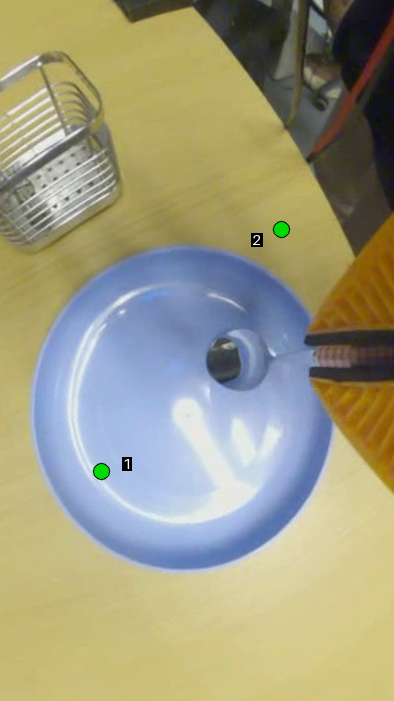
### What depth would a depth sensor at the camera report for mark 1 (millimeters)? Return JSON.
{"estimate_mm": 241}

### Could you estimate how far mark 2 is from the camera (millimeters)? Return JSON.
{"estimate_mm": 266}

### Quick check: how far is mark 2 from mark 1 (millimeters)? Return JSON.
{"estimate_mm": 210}

